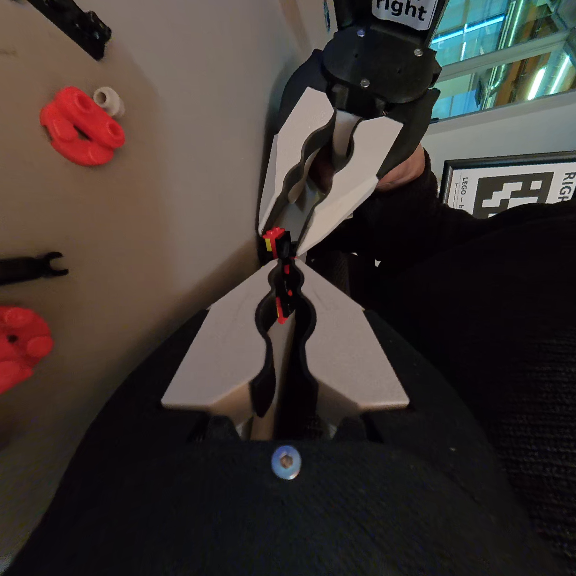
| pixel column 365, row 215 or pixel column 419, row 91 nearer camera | pixel column 419, row 91 |
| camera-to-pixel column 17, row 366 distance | 5.4 centimeters |
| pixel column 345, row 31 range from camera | 17.0 centimeters |
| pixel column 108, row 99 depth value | 7.3 centimeters |
